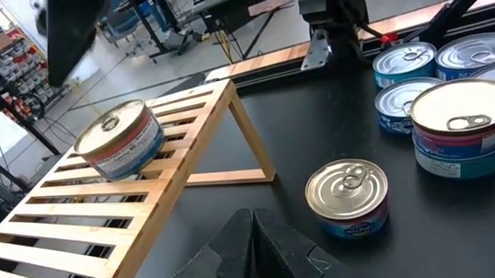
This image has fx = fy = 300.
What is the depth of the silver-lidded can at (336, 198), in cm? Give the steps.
Actual span ~ 8.0 cm
Edges: (306, 198), (386, 198)
Apparent span = 386 - 306 = 80 px
Depth = focal length * actual span / apparent span = 300 * 8.0 / 80 = 30.0 cm
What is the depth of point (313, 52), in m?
0.633
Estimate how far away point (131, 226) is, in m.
0.238
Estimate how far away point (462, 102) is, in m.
0.300
